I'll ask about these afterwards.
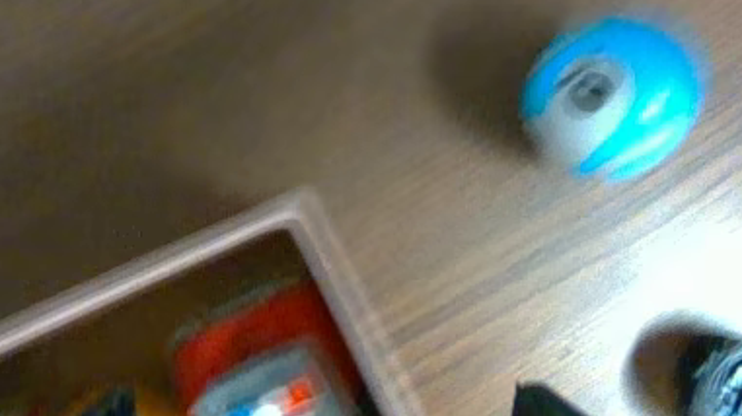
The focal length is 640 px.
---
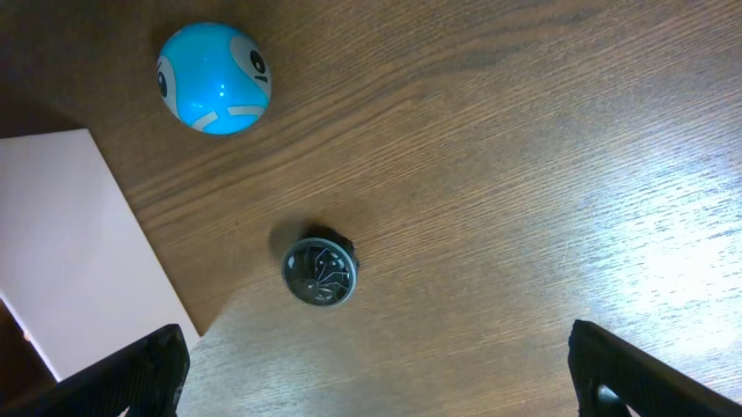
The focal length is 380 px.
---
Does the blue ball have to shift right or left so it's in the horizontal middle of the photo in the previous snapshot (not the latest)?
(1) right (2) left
(2) left
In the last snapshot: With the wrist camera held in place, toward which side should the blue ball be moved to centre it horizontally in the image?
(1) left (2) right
(2) right
